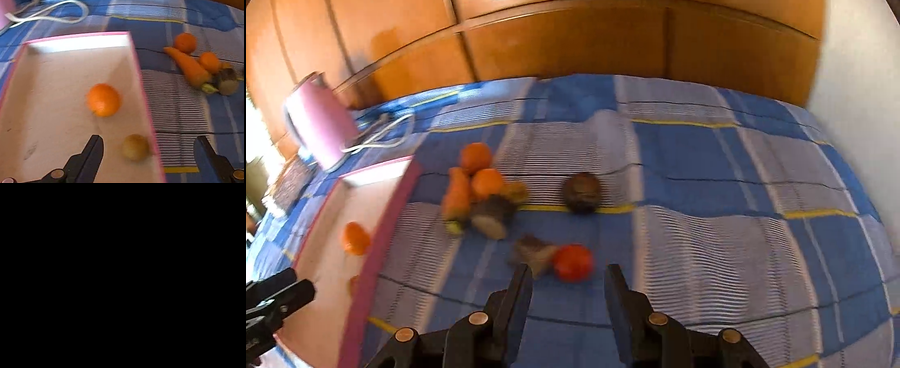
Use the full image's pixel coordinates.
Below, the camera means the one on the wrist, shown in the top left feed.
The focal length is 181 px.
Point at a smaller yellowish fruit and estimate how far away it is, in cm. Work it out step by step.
Position in the image: (135, 147)
Edge pixels: (134, 134), (138, 162)
Span in pixels = sqrt((138 - 134)^2 + (162 - 134)^2) = 28 px
True span ≈ 2.9 cm
Depth = focal length * true span / span in pixels = 181 * 2.9 / 28 = 18.7 cm
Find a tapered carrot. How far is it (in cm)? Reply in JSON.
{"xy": [188, 65], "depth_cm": 27.3}
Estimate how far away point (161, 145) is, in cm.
20.3
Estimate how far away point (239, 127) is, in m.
0.226
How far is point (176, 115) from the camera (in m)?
0.232
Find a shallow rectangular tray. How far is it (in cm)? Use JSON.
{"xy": [56, 68], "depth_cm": 26.0}
